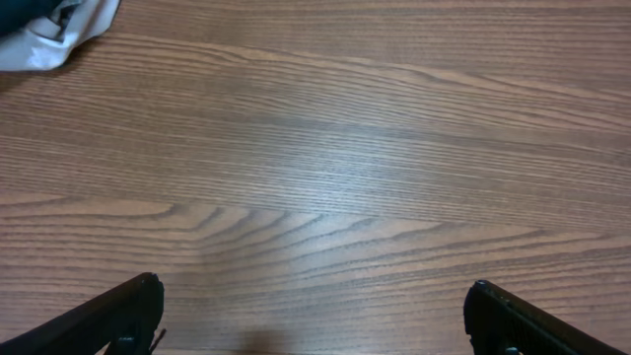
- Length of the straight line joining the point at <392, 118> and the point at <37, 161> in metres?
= 0.329
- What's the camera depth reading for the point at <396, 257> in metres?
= 0.300
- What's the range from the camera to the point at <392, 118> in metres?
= 0.324
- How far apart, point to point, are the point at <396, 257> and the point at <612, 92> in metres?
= 0.319
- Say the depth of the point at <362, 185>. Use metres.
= 0.308
